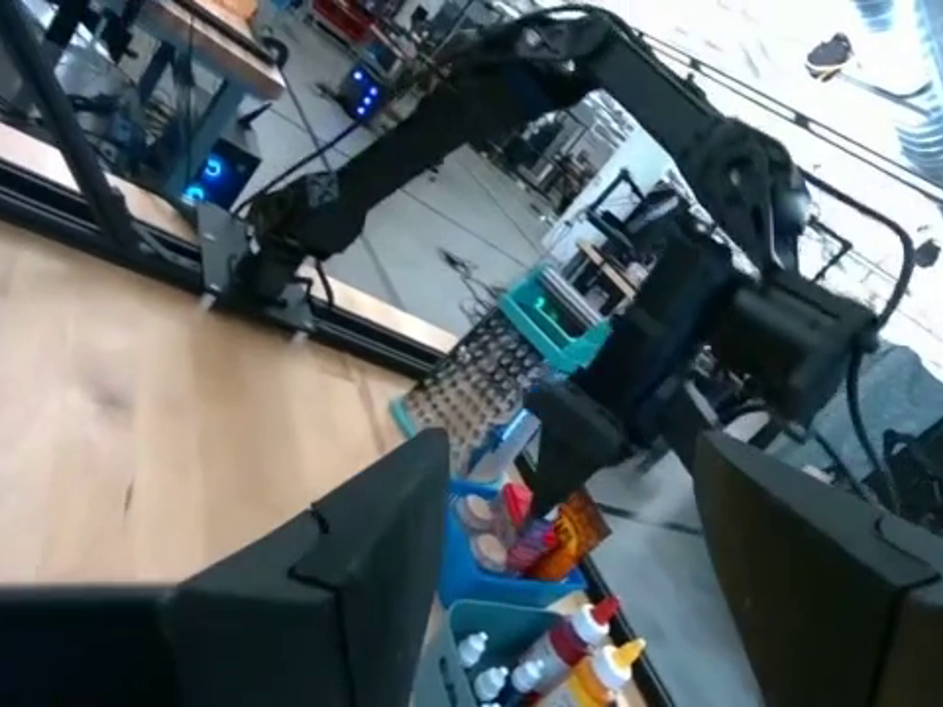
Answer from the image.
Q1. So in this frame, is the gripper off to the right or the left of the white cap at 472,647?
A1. right

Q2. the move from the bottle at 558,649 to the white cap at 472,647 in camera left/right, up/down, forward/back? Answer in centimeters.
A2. 6.4 to the left, then 1.5 up, then 3.0 back

